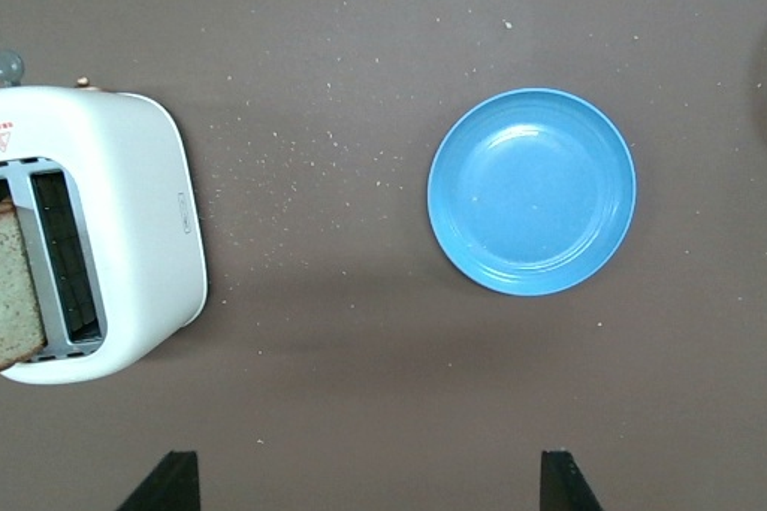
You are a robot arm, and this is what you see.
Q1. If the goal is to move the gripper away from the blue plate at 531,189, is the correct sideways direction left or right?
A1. left

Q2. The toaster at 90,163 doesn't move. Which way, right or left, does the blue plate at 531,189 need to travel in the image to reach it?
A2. left

